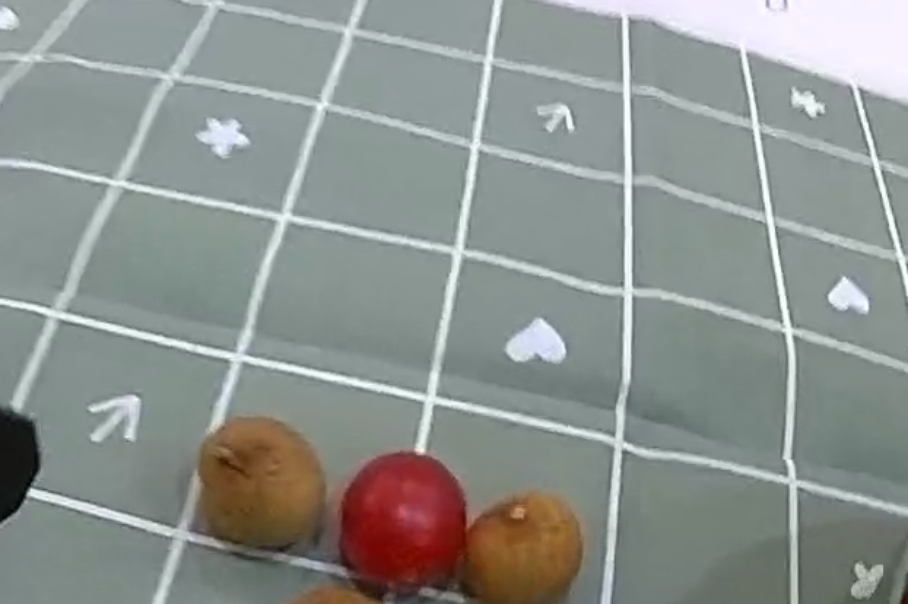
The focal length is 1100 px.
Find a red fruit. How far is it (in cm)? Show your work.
Pixel: (403, 505)
Endpoints: (402, 453), (402, 591)
Apparent span = 591 - 453 = 138 px
Physical span ≈ 2.9 cm
Depth = focal length * physical span / apparent span = 1100 * 2.9 / 138 = 23.1 cm
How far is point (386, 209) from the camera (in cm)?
30.0
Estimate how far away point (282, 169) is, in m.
0.307
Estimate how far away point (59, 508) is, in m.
0.239
